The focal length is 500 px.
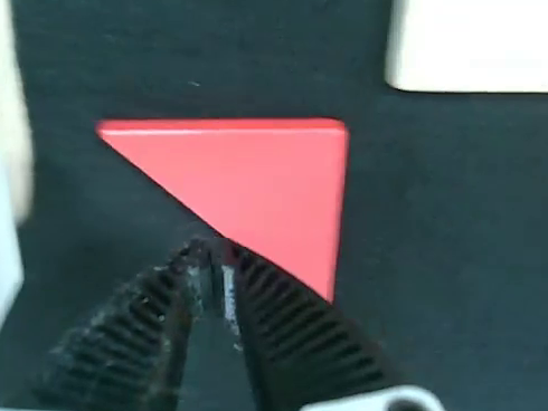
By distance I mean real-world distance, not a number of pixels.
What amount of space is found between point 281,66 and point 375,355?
0.269 feet

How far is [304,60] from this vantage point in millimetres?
139

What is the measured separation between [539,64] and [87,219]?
5.51 inches

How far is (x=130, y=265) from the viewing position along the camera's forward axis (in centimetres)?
16.6

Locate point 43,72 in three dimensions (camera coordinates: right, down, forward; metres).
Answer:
(-0.062, -0.036, 0.134)

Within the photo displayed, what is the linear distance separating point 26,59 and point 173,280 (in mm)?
73

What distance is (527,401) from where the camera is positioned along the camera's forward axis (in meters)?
0.216

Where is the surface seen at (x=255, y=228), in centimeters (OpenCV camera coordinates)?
(-0.6, 0.7, 16.2)

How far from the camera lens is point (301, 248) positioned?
0.549 ft

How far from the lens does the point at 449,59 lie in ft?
0.457

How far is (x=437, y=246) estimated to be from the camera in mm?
173

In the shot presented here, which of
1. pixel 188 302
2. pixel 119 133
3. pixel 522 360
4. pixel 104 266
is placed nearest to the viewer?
pixel 188 302

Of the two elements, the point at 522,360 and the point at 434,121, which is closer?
the point at 434,121

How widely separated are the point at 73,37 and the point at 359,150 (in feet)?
0.282

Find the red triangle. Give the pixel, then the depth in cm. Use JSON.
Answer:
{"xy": [266, 182], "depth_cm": 15.5}

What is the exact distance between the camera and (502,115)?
0.500 ft

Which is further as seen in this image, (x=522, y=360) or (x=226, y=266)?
(x=522, y=360)

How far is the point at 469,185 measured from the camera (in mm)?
163
